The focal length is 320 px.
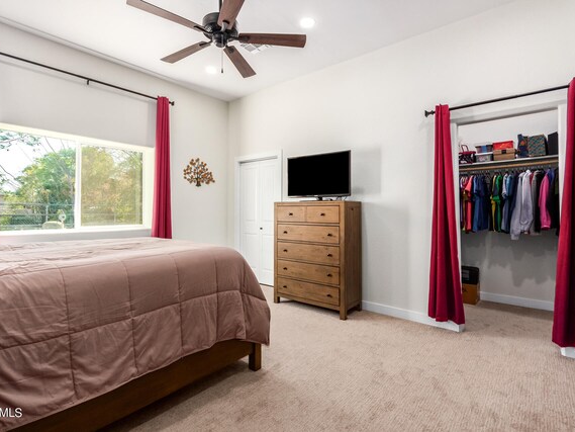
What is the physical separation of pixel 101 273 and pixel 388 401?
1759 mm

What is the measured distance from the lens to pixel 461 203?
4.12 meters

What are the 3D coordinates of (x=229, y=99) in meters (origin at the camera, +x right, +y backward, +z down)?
(-0.96, -5.27, -1.93)

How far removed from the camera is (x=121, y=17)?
9.73ft

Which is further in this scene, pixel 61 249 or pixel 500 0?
pixel 500 0

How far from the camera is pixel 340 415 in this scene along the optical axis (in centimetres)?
178

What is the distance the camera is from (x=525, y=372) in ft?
7.52

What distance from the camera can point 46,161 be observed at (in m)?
3.50

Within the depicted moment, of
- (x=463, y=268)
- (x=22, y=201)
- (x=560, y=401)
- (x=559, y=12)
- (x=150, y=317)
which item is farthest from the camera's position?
(x=463, y=268)

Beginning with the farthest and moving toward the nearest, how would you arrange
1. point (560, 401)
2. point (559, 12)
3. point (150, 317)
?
point (559, 12) → point (560, 401) → point (150, 317)

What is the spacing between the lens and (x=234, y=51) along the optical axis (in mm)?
2604

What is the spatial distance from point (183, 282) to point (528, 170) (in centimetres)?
400

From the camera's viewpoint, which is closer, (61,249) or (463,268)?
(61,249)

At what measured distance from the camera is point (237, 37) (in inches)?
94.7

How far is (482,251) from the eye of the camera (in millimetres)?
4388

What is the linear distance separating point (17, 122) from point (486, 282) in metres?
5.78

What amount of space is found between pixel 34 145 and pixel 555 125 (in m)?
5.99

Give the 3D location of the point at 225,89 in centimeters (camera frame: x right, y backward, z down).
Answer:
(-94, -480, -192)

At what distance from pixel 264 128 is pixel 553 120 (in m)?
3.64

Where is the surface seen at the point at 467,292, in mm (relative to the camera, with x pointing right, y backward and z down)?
(2233, -4061, 956)

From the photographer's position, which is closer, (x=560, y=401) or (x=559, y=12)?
(x=560, y=401)

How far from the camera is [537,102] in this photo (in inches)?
110

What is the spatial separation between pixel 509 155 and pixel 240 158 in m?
3.66
